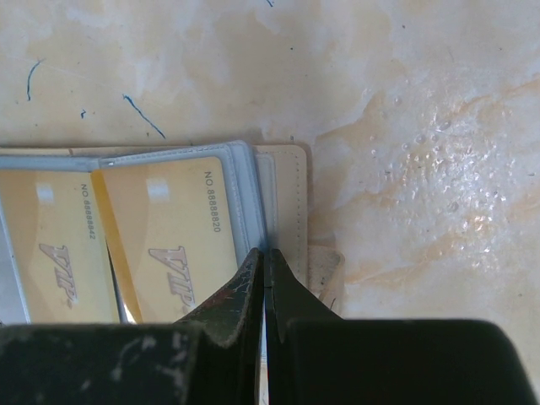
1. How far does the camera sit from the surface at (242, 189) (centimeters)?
14.4 centimeters.
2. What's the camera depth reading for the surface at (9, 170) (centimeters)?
16.4 centimeters.
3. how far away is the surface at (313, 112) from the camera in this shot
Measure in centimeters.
13.7 centimeters.
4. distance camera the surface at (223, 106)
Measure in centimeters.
14.4 centimeters.
